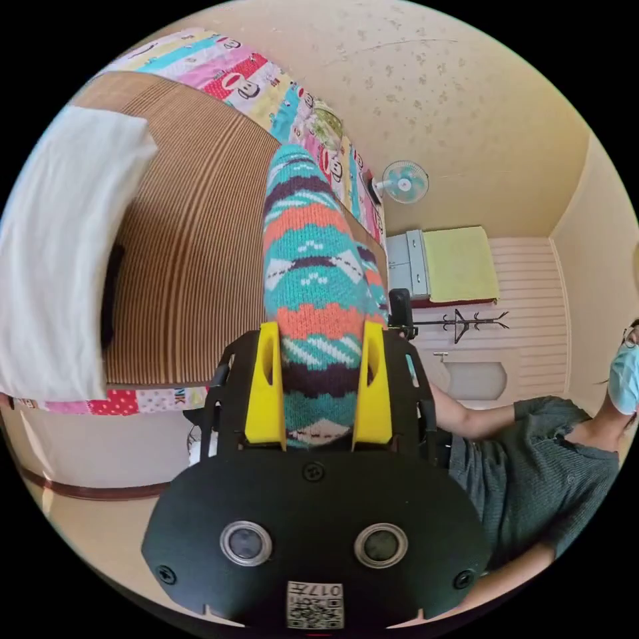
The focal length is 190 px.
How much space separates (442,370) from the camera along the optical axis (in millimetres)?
2196

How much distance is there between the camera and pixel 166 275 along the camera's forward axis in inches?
10.26

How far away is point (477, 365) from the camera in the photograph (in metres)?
1.932

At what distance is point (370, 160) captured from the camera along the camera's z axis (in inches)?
44.52

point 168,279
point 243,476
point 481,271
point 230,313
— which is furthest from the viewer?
point 481,271

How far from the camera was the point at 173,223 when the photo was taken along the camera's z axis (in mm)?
260

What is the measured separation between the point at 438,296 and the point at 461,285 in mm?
329

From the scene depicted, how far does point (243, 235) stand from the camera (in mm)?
398

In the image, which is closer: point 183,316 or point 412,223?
point 183,316

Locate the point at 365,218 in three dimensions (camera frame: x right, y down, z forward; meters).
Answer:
(0.275, -0.672, 1.050)

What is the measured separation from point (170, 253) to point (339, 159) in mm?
1085

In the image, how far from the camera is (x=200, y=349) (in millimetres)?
316

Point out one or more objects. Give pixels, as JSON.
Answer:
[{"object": "patterned sweater", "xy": [309, 279]}]

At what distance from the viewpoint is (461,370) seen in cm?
205.7

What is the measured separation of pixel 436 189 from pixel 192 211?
6.661 ft

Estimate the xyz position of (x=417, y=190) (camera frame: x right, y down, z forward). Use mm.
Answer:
(709, -1003, 1064)

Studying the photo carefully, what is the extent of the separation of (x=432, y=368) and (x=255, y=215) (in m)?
2.663

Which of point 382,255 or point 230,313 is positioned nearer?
point 230,313
